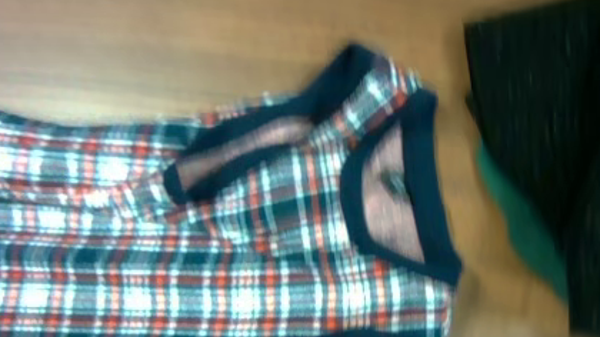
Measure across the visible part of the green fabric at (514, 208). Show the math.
Physical size ≈ 13.8 cm
Endpoints: (482, 148), (561, 297)
Size in the image = √((561 - 482)² + (297 - 148)²) = 169 px
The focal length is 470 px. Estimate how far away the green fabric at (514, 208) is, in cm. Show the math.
Distance = focal length · physical size / size in the image = 470 · 13.8 / 169 = 38.4 cm
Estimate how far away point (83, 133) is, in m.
0.42
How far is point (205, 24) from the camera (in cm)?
43.9
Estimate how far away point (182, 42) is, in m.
0.44
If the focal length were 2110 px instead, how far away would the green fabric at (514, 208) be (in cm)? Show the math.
Distance = focal length · physical size / size in the image = 2110 · 13.8 / 169 = 172.3 cm
